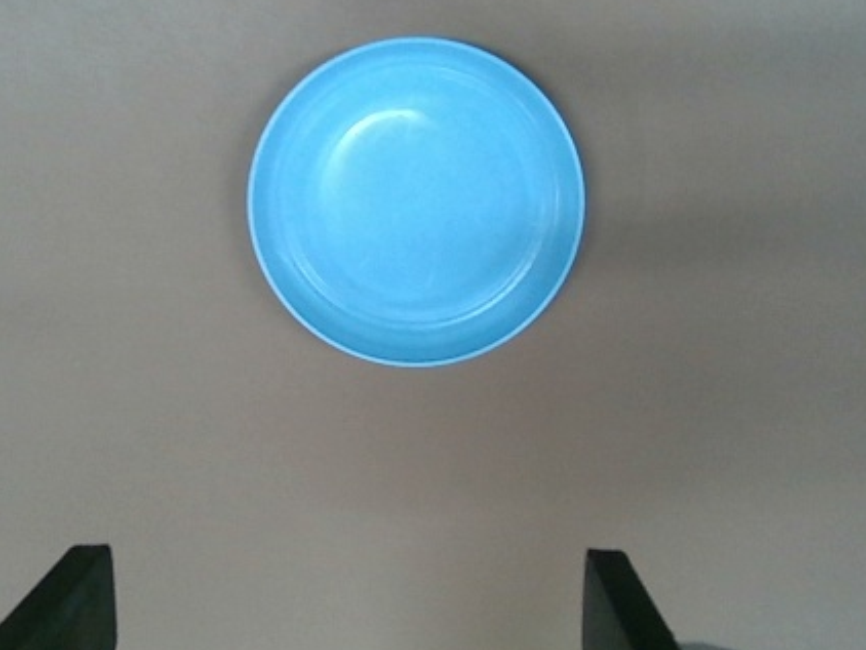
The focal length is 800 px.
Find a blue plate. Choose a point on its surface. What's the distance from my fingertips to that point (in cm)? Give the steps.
Where the fingertips would meet: at (348, 594), depth ≈ 16.4 cm
Blue plate: at (417, 197), depth ≈ 49.2 cm
Ahead = object depth − fingertip depth = 49.2 − 16.4 = 32.8 cm
Right of the fingertips ≈ 2.2 cm
Down from the fingertips ≈ -12.1 cm
Total distance = √(ahead² + right² + down²) = √(32.8² + 2.2² + (-12.1)²) = 35.0 cm
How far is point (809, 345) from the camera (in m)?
0.524
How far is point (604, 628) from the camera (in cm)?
13.7
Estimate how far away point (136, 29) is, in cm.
46.8
